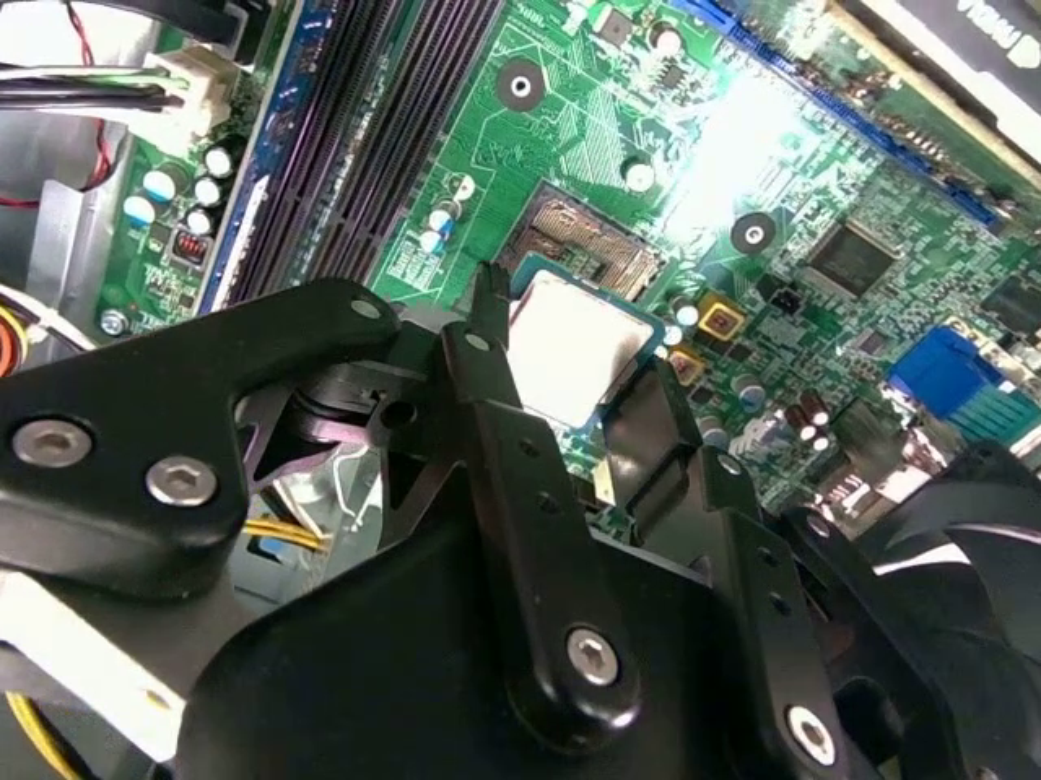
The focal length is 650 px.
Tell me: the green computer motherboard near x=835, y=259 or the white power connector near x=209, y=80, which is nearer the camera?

The white power connector.

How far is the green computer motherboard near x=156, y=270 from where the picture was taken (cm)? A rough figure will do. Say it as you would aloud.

Nineteen centimetres.

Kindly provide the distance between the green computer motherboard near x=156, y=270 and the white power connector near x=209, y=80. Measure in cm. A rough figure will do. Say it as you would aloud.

Seven centimetres.

